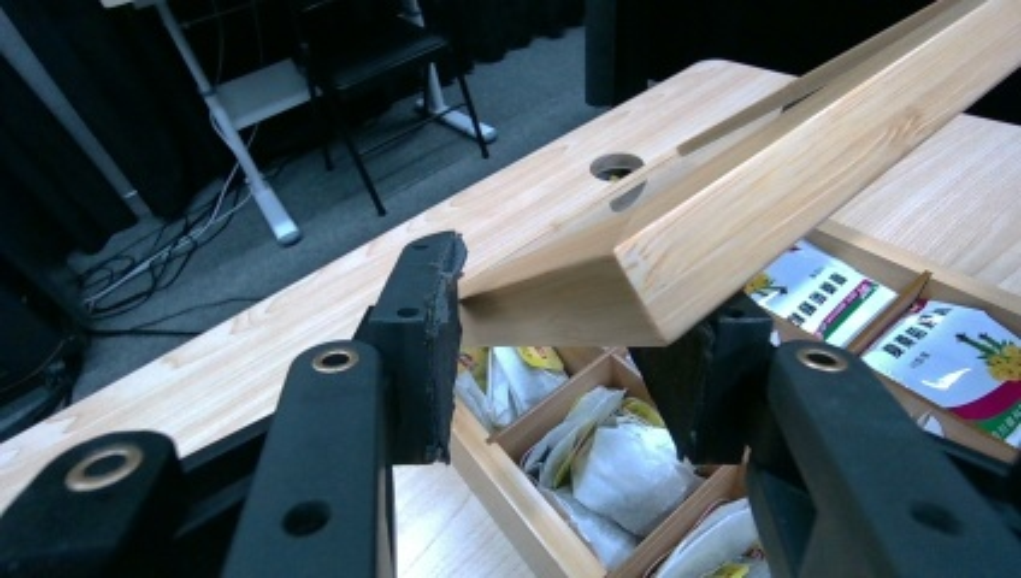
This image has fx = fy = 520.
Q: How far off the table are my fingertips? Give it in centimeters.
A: 19.3 centimetres
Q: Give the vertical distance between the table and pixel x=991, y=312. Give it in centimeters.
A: 6.7 centimetres
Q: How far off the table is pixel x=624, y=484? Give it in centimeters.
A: 5.8 centimetres
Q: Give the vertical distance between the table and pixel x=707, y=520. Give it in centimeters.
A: 6.1 centimetres
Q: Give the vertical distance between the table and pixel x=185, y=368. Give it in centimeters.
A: 0.0 centimetres
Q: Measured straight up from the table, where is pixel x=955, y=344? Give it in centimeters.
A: 6.5 centimetres
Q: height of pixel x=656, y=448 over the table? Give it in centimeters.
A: 6.7 centimetres
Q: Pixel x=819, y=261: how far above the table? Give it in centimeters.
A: 6.6 centimetres
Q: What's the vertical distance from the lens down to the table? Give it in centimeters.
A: 26.3 centimetres
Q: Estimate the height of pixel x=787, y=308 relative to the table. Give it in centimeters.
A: 6.5 centimetres
